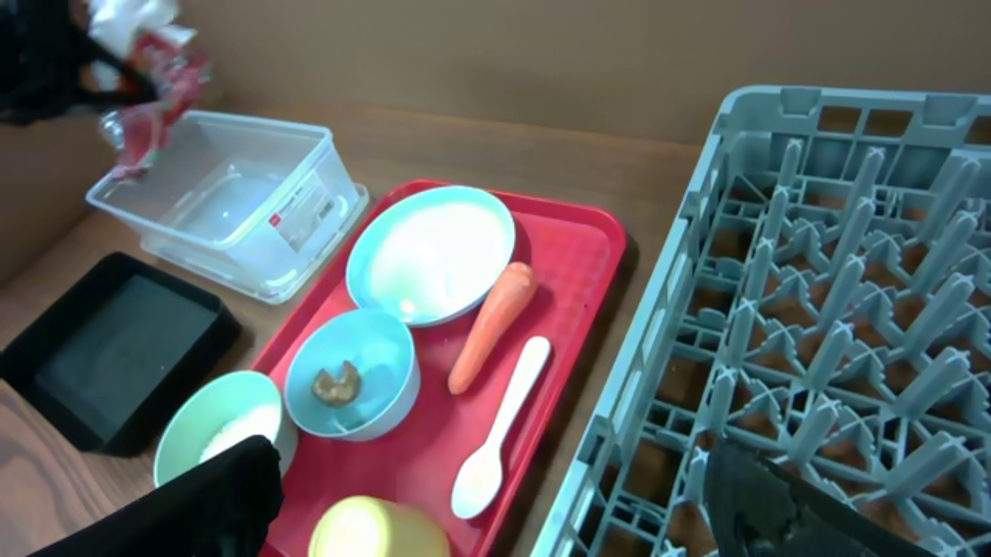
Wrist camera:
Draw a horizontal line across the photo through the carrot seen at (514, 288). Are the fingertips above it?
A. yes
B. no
B.
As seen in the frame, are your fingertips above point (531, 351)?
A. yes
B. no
B.
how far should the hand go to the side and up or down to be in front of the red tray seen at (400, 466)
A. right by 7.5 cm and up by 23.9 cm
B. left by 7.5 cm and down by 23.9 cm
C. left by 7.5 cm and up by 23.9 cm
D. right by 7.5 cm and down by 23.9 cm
B.
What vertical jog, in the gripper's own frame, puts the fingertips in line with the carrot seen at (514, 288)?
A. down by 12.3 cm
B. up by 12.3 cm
A.
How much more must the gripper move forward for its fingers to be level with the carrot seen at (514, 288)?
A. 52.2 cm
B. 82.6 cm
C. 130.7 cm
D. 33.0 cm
D.
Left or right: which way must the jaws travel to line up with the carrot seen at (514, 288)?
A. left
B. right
B.
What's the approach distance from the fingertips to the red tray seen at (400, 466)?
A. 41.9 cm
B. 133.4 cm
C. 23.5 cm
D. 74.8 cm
C.
